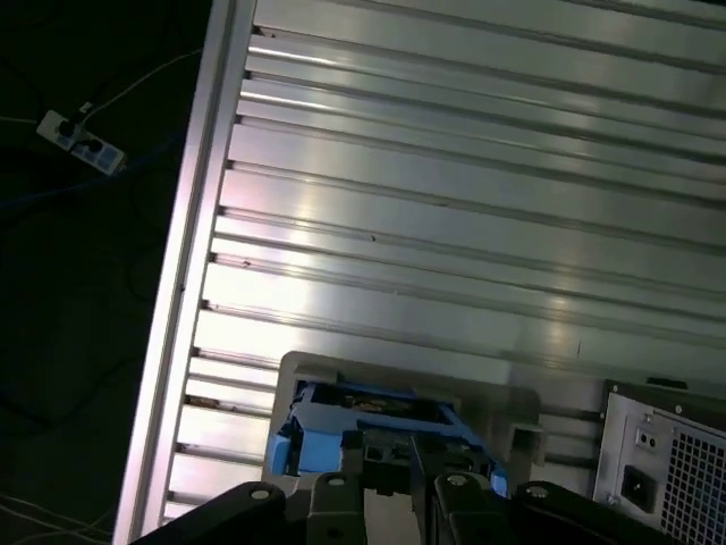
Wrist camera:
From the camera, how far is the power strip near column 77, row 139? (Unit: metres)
1.172 metres
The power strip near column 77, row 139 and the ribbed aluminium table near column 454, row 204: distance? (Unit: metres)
1.180 metres
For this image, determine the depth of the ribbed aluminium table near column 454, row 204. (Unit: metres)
0.387 metres
